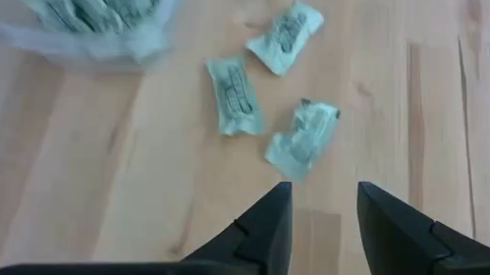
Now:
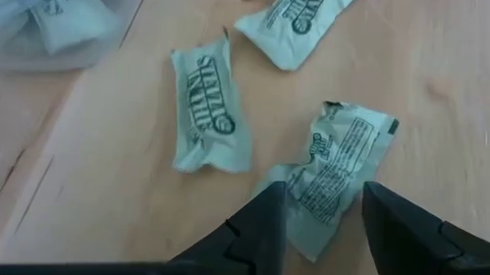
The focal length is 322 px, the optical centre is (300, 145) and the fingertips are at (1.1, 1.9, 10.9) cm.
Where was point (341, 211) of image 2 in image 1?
[311, 159]
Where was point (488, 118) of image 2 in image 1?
[391, 108]
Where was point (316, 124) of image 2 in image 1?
[297, 111]
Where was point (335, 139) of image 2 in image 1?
[307, 120]
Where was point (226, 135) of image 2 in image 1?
[248, 114]
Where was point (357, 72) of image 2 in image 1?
[319, 76]
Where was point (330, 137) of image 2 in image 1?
[304, 118]
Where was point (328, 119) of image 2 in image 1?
[303, 109]
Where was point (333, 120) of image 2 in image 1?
[306, 109]
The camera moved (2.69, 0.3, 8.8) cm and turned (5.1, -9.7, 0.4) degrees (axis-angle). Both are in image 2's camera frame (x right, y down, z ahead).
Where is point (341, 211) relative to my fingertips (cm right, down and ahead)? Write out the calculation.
Same point in image 1: (311, 159)
Lens distortion: small
Without the rotation = (311, 159) rotated by (-5.1, 9.7, -0.4) degrees = (367, 188)
Shift in x = 367 - 341 = 26 px
Pixels from centre = 367 - 300 = 67 px
Depth = (focal length · move right - pixels from centre · move ahead) / shift = (322 · 2.69 - 67 · 8.8) / 26 = (866.18 - 589.6) / 26 = 276.58 / 26 = 10.6 cm
Right of the camera = (x - centre x) · depth / focal length = (341 - 300) · 10.6 / 322 = 1.3 cm
Down from the camera = (y - centre y) · depth / focal length = (211 - 145) · 10.6 / 322 = 2.2 cm
From the fingertips = (right, down, depth) - fingertips = (1.3, 2.2, 10.6) - (1.1, 1.9, 10.9) = (0.2, 0.3, -0.3) cm
If I closed now, would that point be between the fingertips? yes
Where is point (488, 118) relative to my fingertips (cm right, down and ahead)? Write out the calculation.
Same point in image 1: (391, 108)
Lens distortion: small
Without the rotation = (391, 108) rotated by (-5.1, 9.7, -0.4) degrees = (452, 135)
Shift in x = 452 - 488 = -36 px
Pixels from centre = 452 - 300 = 152 px
Depth = (focal length · move right - pixels from centre · move ahead) / shift = (322 · 2.69 - 152 · 8.8) / (-36) = (866.18 - 1337.6) / (-36) = -471.42 / (-36) = 13.1 cm
Right of the camera = (x - centre x) · depth / focal length = (488 - 300) · 13.1 / 322 = 7.6 cm
Down from the camera = (y - centre y) · depth / focal length = (118 - 145) · 13.1 / 322 = -1.1 cm
From the fingertips = (right, down, depth) - fingertips = (7.6, -1.1, 13.1) - (1.1, 1.9, 10.9) = (6.5, -3.0, 2.2) cm
If I closed now, would that point be between the fingertips? no
